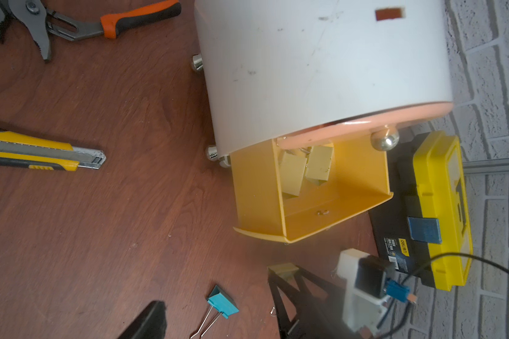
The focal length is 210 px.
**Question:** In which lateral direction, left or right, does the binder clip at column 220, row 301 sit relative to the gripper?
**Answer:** Left, no doubt.

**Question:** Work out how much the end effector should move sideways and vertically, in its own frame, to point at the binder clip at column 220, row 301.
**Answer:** Move 2.7 cm to the left and 20.7 cm down.

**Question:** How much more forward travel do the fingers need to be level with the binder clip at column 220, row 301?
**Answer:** Roughly 15.1 cm ahead of the tips.

